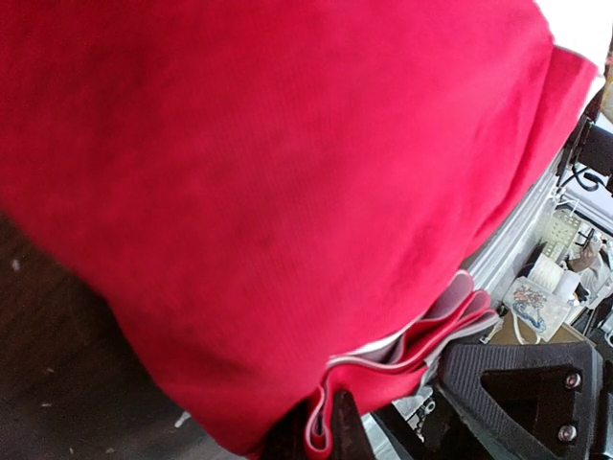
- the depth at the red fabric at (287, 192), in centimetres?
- Around 4.6 cm.
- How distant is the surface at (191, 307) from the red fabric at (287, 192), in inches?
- Around 0.9 in.
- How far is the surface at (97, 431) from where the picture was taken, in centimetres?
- Around 4.8 cm.
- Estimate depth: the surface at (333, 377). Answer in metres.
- Around 0.083 m.
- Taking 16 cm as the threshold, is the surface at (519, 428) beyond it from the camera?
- No.
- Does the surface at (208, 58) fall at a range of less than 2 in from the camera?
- Yes.
